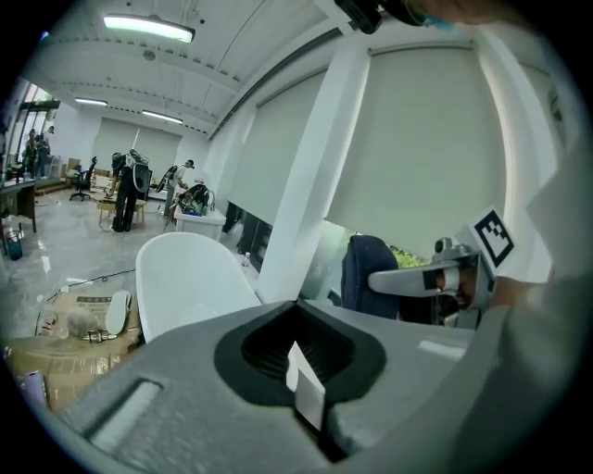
Q: Give an estimate of the distance between the tub located at column 189, row 277 and the spot at column 255, row 258. (Unit: inches) Just the number.
A: 27.3
Q: Give an estimate of the distance between the spot at column 373, row 167 and the spot at column 221, row 189. (Unit: inches) Just the number.
A: 80.3
Q: Give an estimate of the distance between the spot at column 261, row 156 and the spot at column 377, row 199. (Unit: inches) Just the number.
A: 50.5
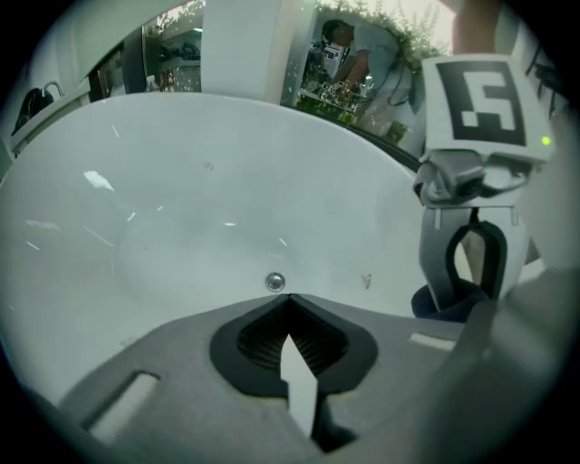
Q: Give an estimate of the distance between the drain located at column 275, row 283 and the spot at column 340, row 156. (Unit: inches) Just the number.
A: 17.6
Q: Give an estimate of the distance between the spot at column 204, row 308 and the spot at column 348, row 184. (Unit: inches) Just the number.
A: 23.8
Q: Give an estimate of the distance between the spot at column 353, row 188 and the spot at column 315, row 286. (Unit: inches) Just the number.
A: 13.4
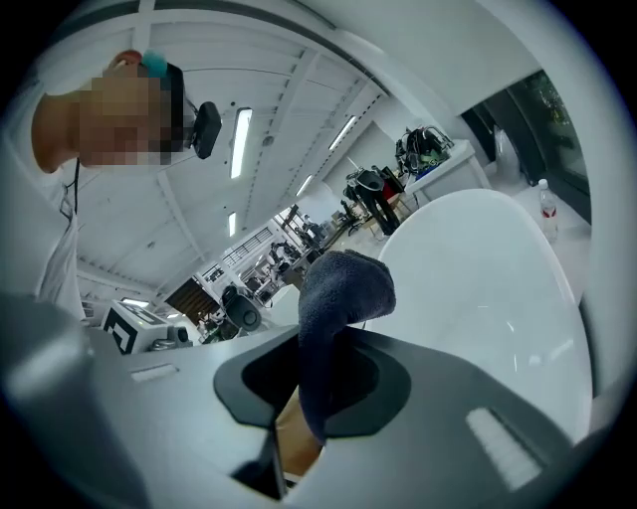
Q: Give an estimate of the distance between the spot at column 365, row 268 and the cloth located at column 333, row 297. (Unit: inches) Just the number.
A: 1.1
Q: Give an estimate of the distance between the spot at column 388, row 228 and the spot at column 339, row 286. (Unit: inches) Just the number.
A: 112.2
Q: Give an estimate of the distance between the spot at column 434, row 296 and the spot at column 436, row 335. (Unit: inches) Just the number.
A: 8.4
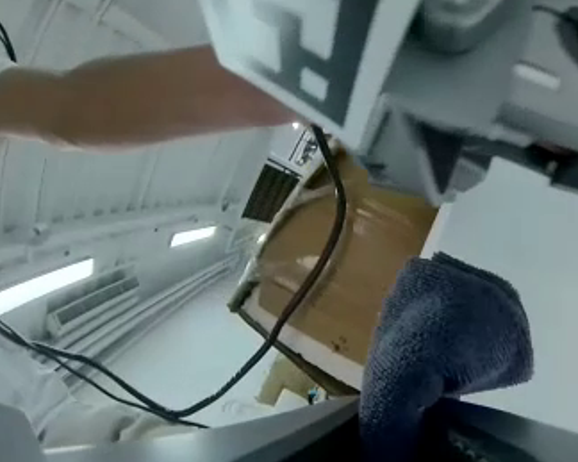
Q: Give an estimate of the distance between the spot at column 459, row 373 and the dark blue cloth located at column 439, row 332. (Unit: inches) Just the number.
A: 0.7
Q: Give an estimate of the distance between the spot at column 159, row 191 and the spot at column 206, row 175. (Unit: inches) Just the number.
A: 34.7
Q: Give an estimate of the distance between the spot at column 272, row 338 and the spot at column 363, row 255. (Unit: inches) Just the number.
A: 5.9
